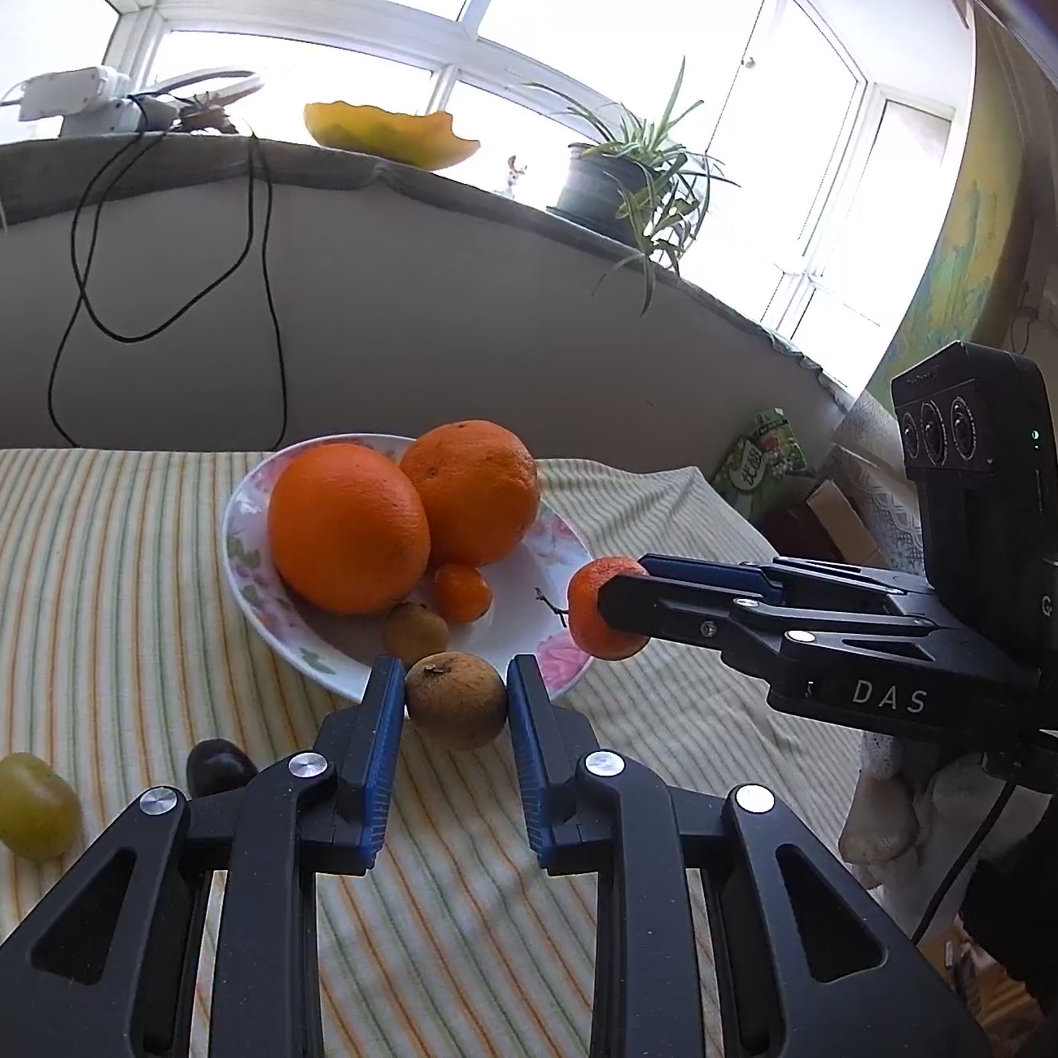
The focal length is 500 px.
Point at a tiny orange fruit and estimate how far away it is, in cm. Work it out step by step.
Position in the image: (463, 596)
Edge pixels: (432, 592), (491, 592)
Apparent size = 491 - 432 = 59 px
Physical size ≈ 2.7 cm
Depth = focal length × physical size / apparent size = 500 × 2.7 / 59 = 22.9 cm
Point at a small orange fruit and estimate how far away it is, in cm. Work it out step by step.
Position in the image: (472, 472)
Edge pixels: (453, 423), (501, 557)
Apparent size = √((501 - 453)² + (557 - 423)²) = 142 px
Physical size ≈ 6.8 cm
Depth = focal length × physical size / apparent size = 500 × 6.8 / 142 = 23.9 cm
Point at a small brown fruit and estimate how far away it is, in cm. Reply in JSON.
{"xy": [454, 692], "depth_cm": 11.4}
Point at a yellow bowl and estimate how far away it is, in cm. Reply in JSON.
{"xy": [417, 141], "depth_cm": 35.4}
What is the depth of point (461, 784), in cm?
17.3
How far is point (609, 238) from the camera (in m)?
0.499
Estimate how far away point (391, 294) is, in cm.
43.8
